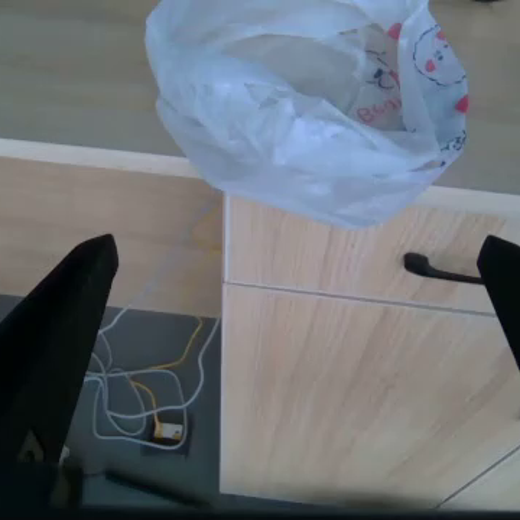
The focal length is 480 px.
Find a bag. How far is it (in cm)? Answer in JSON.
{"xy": [302, 100], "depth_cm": 28.5}
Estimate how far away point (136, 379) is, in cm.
123.4
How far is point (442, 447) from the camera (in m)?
0.716
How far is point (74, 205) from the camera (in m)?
1.071
